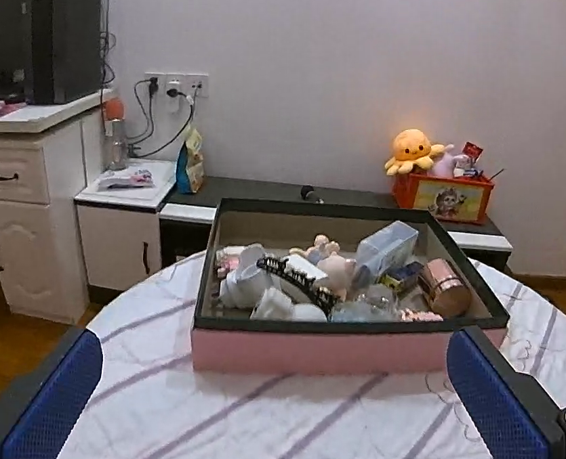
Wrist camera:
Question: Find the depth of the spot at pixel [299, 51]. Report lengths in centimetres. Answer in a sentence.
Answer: The spot at pixel [299, 51] sits 138.8 centimetres from the camera.

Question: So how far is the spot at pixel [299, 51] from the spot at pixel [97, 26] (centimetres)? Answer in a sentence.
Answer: Going straight from the spot at pixel [299, 51] to the spot at pixel [97, 26] covers 73.9 centimetres.

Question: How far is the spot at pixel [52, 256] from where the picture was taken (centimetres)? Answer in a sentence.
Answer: In camera coordinates, the spot at pixel [52, 256] has a depth of 119.0 centimetres.

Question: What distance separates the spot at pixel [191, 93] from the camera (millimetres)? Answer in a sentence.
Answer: Relative to the camera, the spot at pixel [191, 93] sits at a depth of 1460 millimetres.

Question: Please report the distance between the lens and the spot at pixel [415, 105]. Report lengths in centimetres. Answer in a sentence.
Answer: From where the picture was taken, the spot at pixel [415, 105] is about 145.0 centimetres away.

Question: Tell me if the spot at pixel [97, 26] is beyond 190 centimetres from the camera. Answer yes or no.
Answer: no

